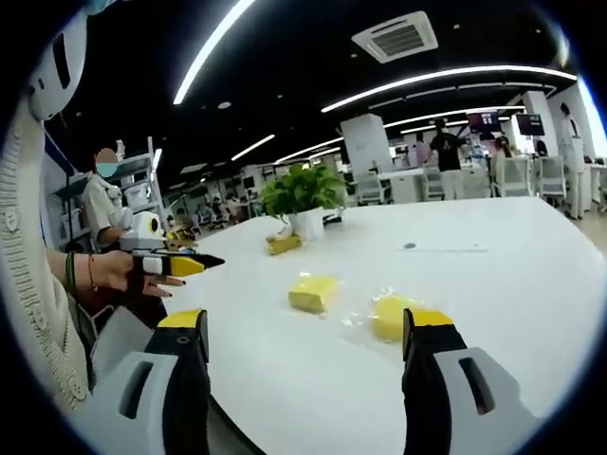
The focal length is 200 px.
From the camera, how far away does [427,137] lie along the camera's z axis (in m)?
4.368

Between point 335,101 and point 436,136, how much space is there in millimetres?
2530

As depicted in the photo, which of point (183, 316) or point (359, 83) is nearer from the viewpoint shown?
point (183, 316)

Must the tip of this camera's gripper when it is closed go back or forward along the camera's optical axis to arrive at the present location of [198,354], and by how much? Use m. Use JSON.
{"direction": "back", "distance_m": 0.063}

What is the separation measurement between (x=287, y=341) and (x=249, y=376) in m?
0.097

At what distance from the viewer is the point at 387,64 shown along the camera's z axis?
2451mm

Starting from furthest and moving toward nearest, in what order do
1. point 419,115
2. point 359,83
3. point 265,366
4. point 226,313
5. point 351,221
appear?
1. point 419,115
2. point 359,83
3. point 351,221
4. point 226,313
5. point 265,366

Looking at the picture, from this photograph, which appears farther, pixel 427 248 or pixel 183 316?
pixel 427 248

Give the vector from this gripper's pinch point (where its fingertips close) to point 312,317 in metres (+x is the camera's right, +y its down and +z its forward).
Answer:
(0.004, 0.130, 0.242)

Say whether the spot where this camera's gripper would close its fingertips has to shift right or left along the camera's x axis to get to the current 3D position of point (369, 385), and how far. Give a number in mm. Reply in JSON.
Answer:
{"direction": "right", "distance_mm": 72}

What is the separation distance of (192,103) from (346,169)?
4.288 m

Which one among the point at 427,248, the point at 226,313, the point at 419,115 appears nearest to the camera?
the point at 226,313

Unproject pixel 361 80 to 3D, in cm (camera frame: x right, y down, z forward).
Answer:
(110.5, -280.7, 304.2)

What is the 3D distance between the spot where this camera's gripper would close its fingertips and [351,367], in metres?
0.186

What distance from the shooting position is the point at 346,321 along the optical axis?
12.99 inches

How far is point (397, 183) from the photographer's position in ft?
9.639

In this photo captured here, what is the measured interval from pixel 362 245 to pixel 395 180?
8.954 ft

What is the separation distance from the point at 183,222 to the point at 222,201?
4.388 ft

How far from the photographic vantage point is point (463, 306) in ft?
0.810

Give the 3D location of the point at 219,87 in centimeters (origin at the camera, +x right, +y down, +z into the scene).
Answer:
(-134.9, -216.2, 241.3)

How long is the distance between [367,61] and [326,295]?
3609 millimetres

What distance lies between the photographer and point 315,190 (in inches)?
31.83

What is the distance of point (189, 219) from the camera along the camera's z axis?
5.120 m

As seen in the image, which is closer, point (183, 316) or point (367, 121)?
point (183, 316)

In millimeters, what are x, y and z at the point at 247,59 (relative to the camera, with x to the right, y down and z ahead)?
(-782, -2233, 1936)

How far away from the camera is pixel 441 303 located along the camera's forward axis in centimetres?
28.1

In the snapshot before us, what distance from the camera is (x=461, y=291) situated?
284 millimetres
